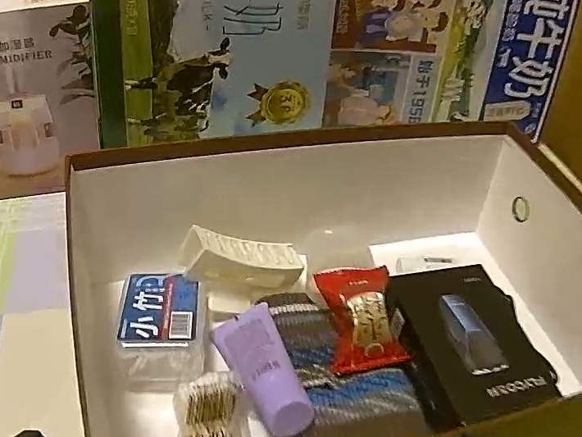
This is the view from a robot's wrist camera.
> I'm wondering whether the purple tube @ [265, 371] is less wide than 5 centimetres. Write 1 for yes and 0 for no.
1
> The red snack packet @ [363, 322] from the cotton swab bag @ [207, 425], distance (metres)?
Roughly 0.116 metres.
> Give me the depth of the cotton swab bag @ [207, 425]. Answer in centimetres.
The depth is 34.4 centimetres.
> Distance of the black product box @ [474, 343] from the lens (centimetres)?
Its depth is about 37.2 centimetres.
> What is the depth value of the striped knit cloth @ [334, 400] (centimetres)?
About 36.3 centimetres.
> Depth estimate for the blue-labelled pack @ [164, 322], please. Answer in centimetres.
Close to 37.4 centimetres.
